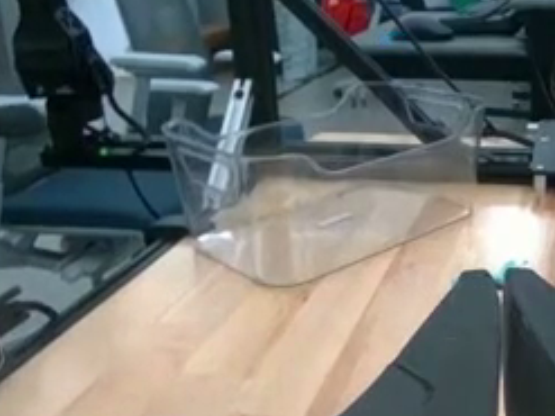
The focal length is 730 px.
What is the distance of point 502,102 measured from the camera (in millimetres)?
1262

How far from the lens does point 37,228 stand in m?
1.680

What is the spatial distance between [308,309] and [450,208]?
196 millimetres

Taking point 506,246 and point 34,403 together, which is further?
point 506,246

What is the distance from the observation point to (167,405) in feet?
1.442

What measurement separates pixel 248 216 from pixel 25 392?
18.0 centimetres

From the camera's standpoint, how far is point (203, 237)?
653 millimetres

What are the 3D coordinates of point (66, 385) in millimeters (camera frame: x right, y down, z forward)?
(-121, 105, 474)

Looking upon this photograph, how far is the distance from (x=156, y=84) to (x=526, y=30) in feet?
4.195

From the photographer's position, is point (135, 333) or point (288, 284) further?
point (288, 284)

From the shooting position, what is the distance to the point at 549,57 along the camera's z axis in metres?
1.150

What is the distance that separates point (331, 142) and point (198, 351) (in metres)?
0.295

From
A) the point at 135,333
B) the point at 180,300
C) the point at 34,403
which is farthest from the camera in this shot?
the point at 180,300

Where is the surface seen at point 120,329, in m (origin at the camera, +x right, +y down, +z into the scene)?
(-0.103, 0.082, 0.533)

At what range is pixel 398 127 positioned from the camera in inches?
29.87

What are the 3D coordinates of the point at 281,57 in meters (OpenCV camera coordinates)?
(0.008, -0.165, 0.807)

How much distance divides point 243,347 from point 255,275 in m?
0.092

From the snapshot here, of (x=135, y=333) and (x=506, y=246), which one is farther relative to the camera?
(x=506, y=246)

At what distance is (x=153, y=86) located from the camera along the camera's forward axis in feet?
7.246

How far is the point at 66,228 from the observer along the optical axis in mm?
1654

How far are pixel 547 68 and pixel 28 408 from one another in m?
0.981

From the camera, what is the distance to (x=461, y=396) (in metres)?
0.065

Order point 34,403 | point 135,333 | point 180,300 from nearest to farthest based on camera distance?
1. point 34,403
2. point 135,333
3. point 180,300
